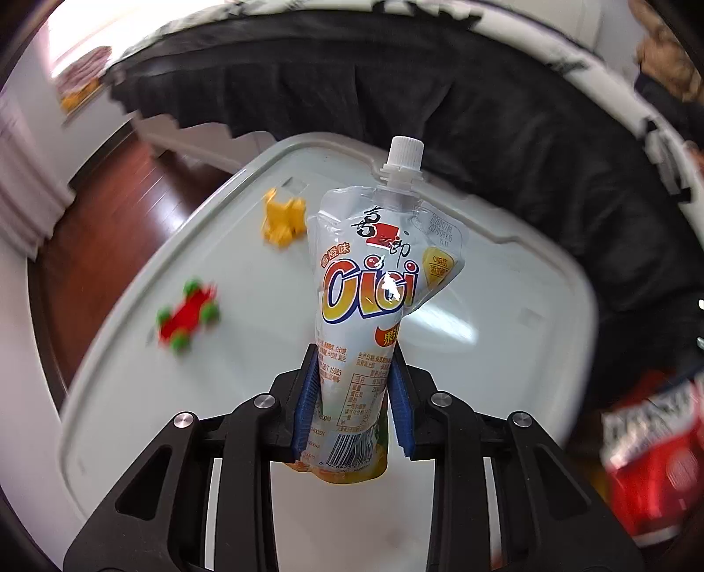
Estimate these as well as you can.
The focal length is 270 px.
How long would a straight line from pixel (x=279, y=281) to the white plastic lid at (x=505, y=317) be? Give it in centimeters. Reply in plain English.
Between pixel (x=279, y=281) and the white plastic lid at (x=505, y=317), the distance is 20.5 centimetres.
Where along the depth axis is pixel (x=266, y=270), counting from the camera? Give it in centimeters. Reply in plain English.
The depth of pixel (x=266, y=270) is 23.8 centimetres.
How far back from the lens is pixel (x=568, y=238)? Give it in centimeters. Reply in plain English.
The camera sees pixel (x=568, y=238) at a depth of 22.7 centimetres.
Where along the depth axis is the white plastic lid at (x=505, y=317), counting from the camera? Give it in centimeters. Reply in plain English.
The depth of the white plastic lid at (x=505, y=317) is 21.5 centimetres.
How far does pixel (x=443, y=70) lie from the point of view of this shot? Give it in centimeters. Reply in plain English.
Pixel (x=443, y=70) has a depth from the camera of 18.5 centimetres.
